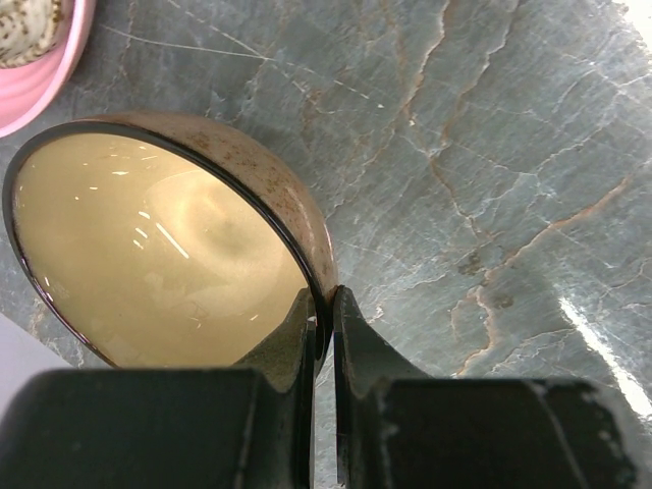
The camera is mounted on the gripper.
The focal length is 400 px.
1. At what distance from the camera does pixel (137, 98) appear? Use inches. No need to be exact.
Roughly 7 inches from the viewpoint.
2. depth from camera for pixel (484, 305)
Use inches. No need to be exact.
The depth is 8 inches.
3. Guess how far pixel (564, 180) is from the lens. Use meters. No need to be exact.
Pixel (564, 180) sits about 0.16 meters away.
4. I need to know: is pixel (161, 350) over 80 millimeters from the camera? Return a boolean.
true
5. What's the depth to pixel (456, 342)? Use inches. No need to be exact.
Pixel (456, 342) sits about 9 inches away.
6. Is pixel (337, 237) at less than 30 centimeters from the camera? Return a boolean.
true
